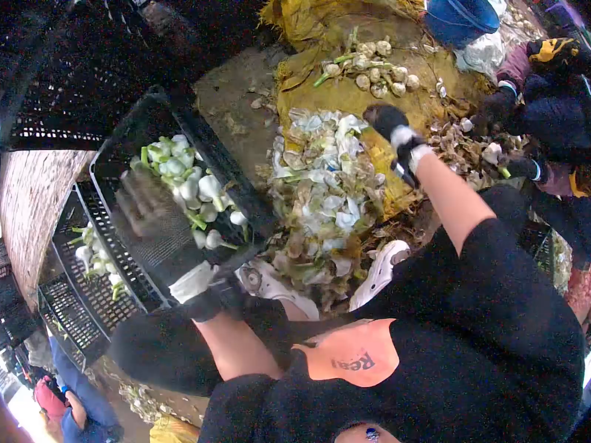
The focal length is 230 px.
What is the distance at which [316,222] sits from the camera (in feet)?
1.845

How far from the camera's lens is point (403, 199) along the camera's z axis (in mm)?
621

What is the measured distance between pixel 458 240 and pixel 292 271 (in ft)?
1.403

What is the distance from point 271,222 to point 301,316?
261mm

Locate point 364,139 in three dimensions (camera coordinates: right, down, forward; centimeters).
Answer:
(19.4, -22.9, 59.0)

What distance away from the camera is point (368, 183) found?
0.609m

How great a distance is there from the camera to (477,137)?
558mm

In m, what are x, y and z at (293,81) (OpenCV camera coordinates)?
(-0.004, -0.407, 0.574)

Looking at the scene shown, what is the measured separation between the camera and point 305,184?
55.6 cm

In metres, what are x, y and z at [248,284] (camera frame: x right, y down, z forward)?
(-0.127, 0.171, 0.590)

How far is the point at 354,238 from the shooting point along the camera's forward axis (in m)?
0.608

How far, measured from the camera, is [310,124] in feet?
1.870

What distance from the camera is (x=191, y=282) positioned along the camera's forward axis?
9.83 inches

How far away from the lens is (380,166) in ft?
1.980
